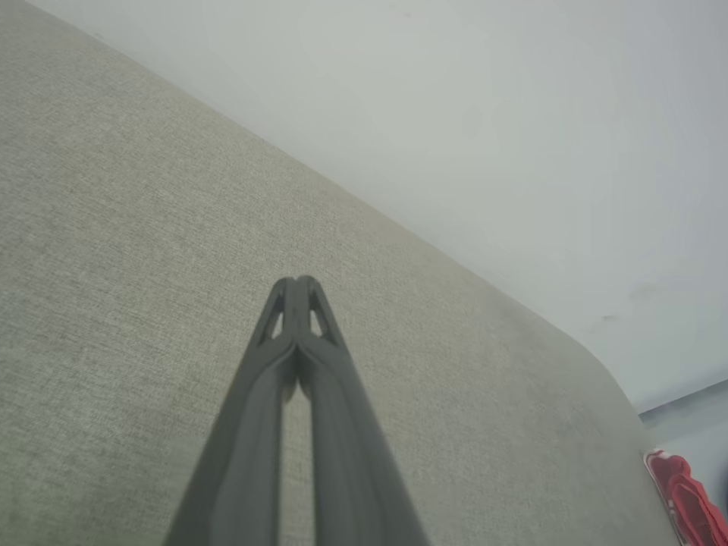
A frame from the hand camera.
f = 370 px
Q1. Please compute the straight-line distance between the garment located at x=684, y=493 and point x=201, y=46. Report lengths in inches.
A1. roughly 32.9 in

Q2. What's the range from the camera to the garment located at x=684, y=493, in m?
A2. roughly 0.467 m

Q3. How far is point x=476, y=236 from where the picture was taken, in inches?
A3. roughly 29.0 in

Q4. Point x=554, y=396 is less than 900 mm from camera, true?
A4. yes

